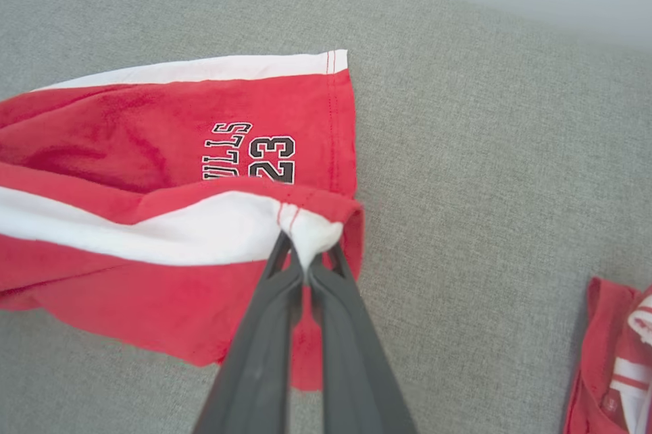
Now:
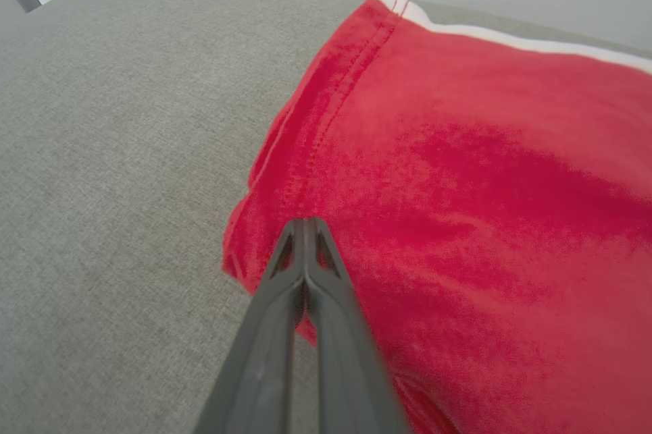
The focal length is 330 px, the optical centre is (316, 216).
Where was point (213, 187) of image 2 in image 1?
hidden
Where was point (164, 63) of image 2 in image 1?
out of view
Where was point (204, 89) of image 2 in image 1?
[16, 90]
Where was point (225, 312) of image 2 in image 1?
hidden
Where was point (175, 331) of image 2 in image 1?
hidden
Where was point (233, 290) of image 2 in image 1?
hidden
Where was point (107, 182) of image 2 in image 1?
out of view
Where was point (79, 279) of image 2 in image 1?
out of view
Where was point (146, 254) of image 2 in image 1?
out of view
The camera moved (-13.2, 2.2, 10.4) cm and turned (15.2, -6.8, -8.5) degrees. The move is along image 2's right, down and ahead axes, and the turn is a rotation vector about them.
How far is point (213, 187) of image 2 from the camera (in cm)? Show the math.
Match in image 1: hidden, so can't triangulate
Depth ≈ 17.0 cm
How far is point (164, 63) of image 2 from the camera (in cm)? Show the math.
Match in image 1: out of view, so can't triangulate
Depth ≈ 24.0 cm
